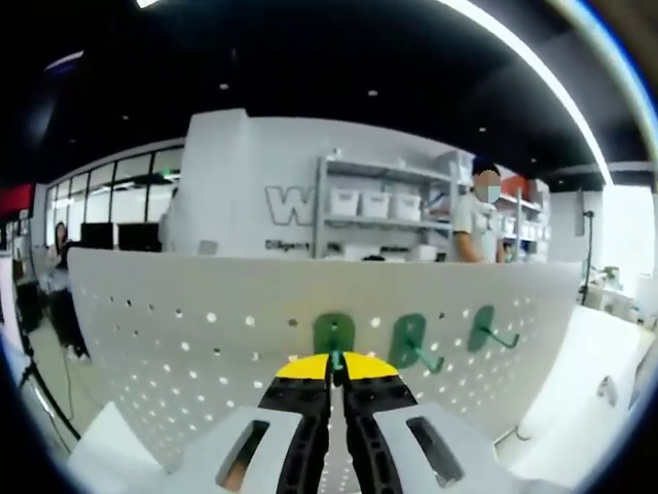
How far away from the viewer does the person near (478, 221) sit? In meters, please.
Roughly 1.22 meters
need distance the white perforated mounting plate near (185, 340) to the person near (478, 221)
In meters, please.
Roughly 1.57 meters
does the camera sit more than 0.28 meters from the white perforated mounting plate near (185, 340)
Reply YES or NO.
NO
